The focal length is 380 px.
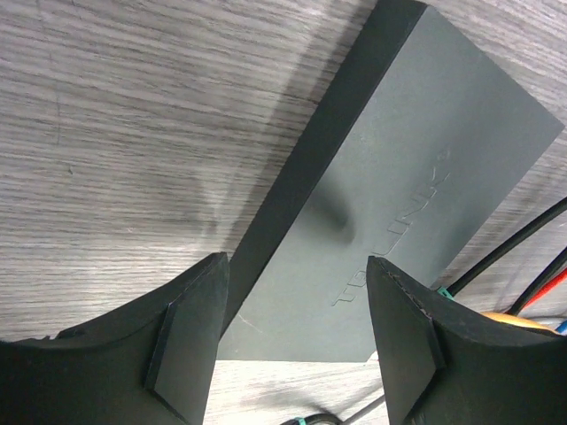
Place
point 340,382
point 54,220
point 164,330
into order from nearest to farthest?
1. point 164,330
2. point 54,220
3. point 340,382

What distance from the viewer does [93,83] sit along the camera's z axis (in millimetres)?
116

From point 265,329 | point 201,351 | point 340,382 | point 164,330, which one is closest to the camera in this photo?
point 164,330

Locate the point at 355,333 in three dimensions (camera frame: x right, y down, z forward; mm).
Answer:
(37, 62, 194)

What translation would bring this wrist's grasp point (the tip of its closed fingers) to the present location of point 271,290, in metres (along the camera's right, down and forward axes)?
(-0.009, 0.013, 0.005)

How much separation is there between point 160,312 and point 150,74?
7.3 centimetres

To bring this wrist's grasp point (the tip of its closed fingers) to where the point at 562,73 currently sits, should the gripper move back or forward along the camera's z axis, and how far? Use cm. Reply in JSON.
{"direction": "forward", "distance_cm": 2.4}

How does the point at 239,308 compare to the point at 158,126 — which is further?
the point at 239,308

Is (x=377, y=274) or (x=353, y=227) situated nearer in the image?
(x=377, y=274)

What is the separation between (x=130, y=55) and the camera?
0.11 meters

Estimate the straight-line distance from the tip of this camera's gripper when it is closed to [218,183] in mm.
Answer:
42

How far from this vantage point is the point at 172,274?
16.8cm

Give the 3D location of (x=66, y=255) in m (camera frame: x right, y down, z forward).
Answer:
(-0.081, 0.016, 0.146)

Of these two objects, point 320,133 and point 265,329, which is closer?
point 320,133

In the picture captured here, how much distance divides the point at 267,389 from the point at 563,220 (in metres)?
0.23

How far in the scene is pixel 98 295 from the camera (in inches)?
6.38

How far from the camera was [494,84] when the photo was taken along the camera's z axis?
0.13m

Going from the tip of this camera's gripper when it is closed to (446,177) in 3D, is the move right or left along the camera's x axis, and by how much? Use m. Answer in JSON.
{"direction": "right", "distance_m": 0.061}

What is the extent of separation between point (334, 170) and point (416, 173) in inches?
1.40

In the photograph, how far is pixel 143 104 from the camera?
0.12m

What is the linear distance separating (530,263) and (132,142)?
0.924ft

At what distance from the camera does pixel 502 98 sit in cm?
13.6

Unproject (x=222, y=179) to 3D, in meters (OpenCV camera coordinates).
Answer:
(-0.023, -0.013, 0.148)

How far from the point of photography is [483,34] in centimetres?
14.8

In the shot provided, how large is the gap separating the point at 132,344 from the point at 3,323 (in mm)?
123

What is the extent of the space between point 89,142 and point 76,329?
0.07 metres

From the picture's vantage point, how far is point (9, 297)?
5.86 inches
